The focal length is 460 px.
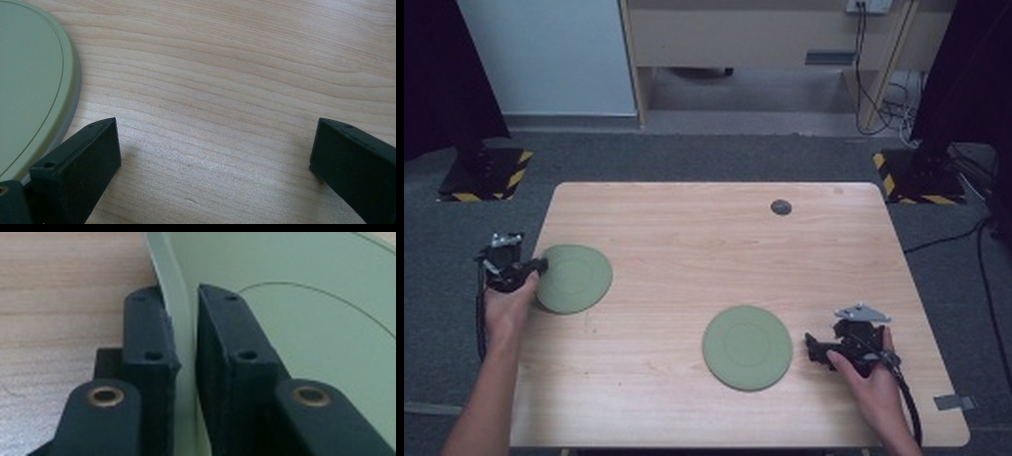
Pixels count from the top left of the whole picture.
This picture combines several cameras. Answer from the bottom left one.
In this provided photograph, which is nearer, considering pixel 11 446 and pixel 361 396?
pixel 11 446

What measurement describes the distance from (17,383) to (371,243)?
142mm

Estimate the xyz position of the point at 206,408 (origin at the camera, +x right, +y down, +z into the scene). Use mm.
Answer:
(1, 12, 92)

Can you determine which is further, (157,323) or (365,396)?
(365,396)

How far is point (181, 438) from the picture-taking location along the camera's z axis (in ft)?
0.287

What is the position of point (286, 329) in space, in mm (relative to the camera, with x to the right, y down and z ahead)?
(30, -6, 167)

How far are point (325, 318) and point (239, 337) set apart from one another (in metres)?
0.094

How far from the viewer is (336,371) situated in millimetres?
159

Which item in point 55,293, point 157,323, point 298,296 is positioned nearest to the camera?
point 157,323

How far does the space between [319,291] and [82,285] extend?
0.287ft

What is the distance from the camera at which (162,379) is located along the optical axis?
79mm

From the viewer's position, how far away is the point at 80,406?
0.069 m

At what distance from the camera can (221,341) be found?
0.085 meters

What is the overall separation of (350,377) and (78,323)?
0.092m

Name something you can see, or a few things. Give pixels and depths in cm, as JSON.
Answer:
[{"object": "green plate", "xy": [361, 352], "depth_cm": 16.8}]

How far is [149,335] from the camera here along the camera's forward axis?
0.087 metres

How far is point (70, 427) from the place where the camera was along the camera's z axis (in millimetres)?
64

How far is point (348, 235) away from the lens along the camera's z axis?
0.184m
